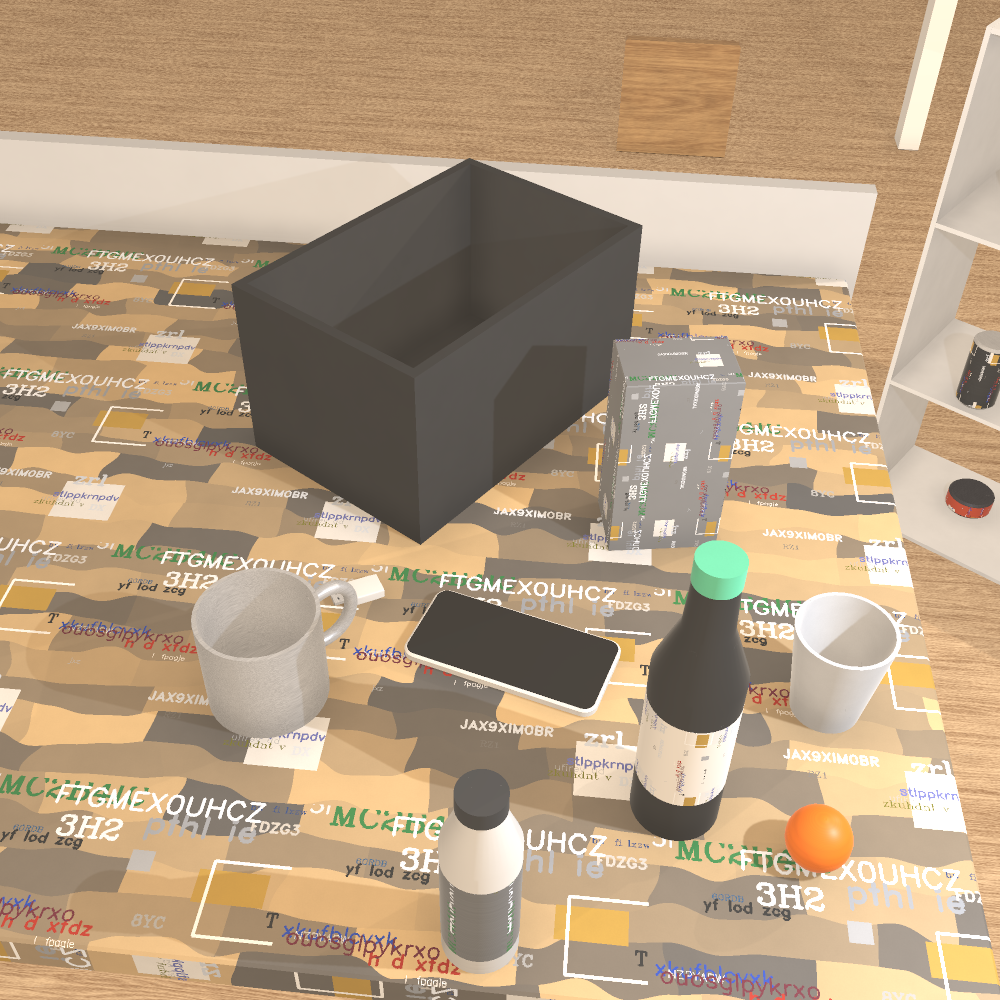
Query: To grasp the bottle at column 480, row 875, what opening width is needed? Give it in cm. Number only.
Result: 4.6
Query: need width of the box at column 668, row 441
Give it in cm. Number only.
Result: 10.3
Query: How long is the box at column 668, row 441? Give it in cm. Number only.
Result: 17.7
